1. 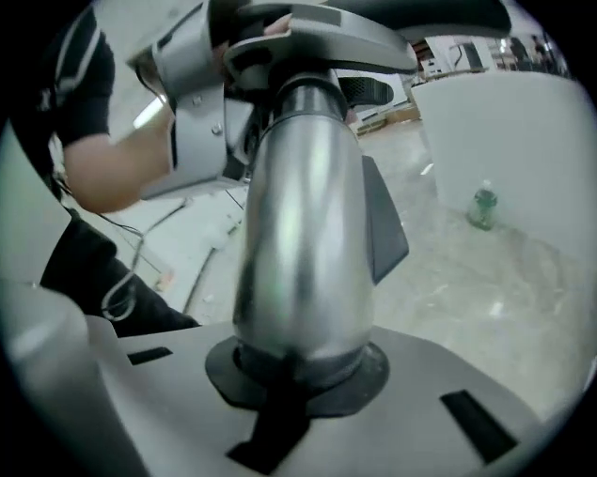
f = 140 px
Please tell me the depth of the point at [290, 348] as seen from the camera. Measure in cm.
11.1 centimetres
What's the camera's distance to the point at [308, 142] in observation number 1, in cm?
10.5 centimetres
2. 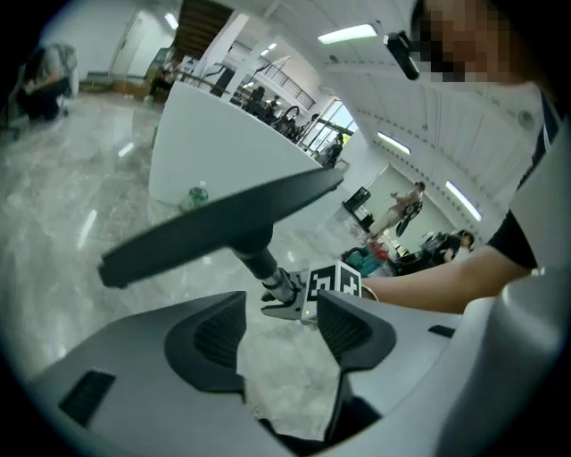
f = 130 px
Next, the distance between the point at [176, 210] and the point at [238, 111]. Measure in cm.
59.7 centimetres
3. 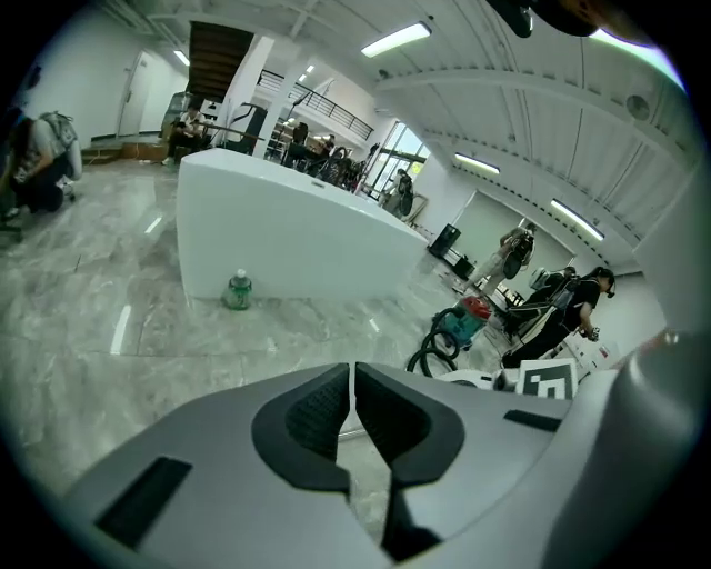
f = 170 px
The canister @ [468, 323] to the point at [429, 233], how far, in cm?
525.1 centimetres
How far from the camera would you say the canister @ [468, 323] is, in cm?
126.7 centimetres
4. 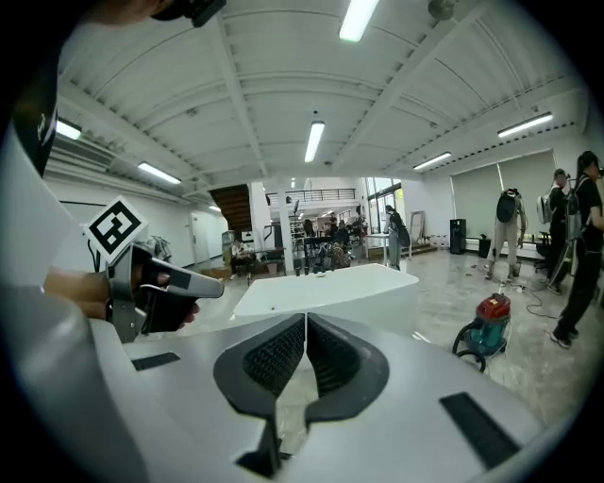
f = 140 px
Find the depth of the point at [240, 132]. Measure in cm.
210.6 centimetres
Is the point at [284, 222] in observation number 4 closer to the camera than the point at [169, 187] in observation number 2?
no
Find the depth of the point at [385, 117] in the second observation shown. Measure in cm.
272.9 centimetres
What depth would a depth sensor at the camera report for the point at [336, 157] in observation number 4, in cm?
345.8 centimetres
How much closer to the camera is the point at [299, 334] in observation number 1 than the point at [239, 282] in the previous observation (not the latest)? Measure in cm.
52.4 centimetres
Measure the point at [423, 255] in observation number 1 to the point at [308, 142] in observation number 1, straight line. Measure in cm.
66.5 centimetres
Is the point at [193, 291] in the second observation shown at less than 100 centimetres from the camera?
yes
